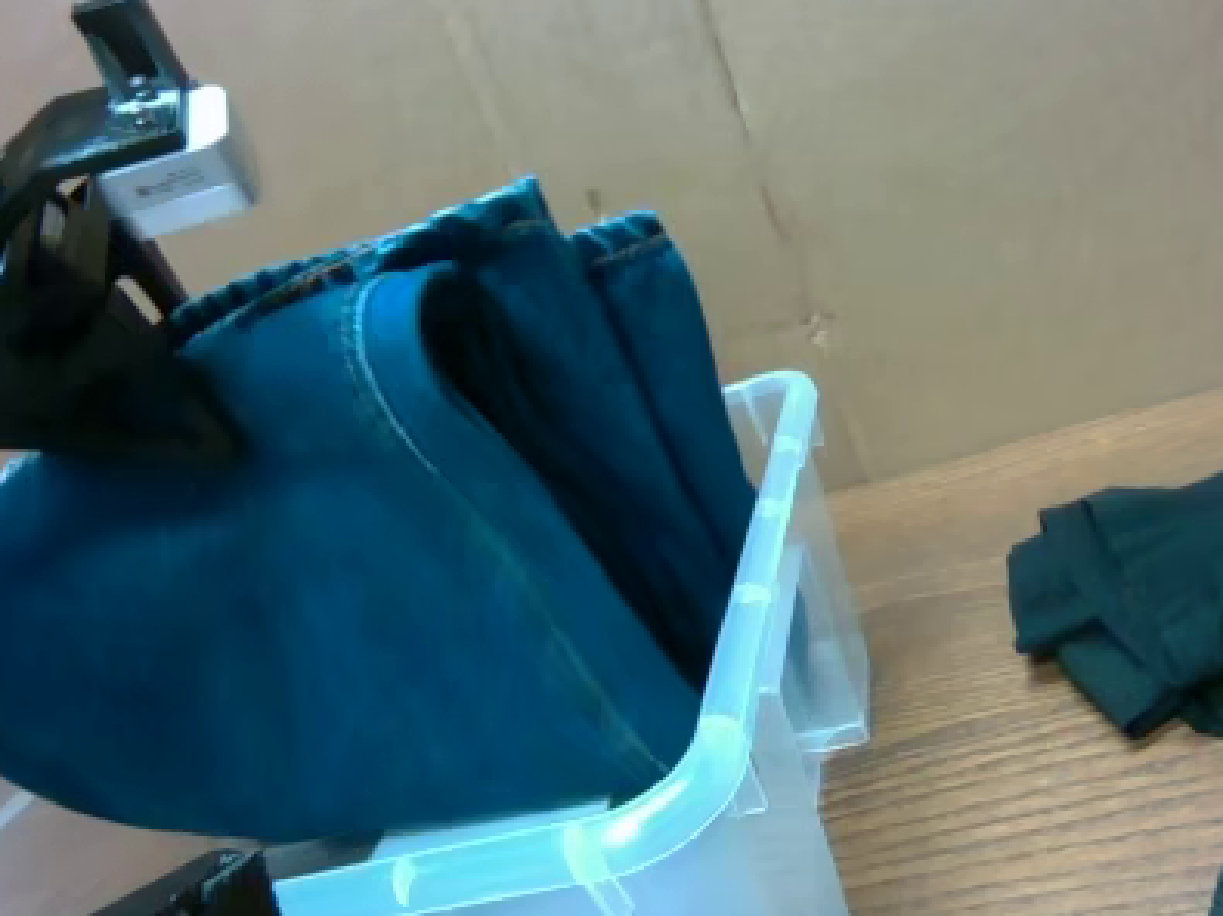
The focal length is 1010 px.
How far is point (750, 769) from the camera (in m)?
0.207
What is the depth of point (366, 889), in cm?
21.3
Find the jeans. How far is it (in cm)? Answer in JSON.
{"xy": [311, 642], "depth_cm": 33.1}
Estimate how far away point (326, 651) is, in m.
0.332
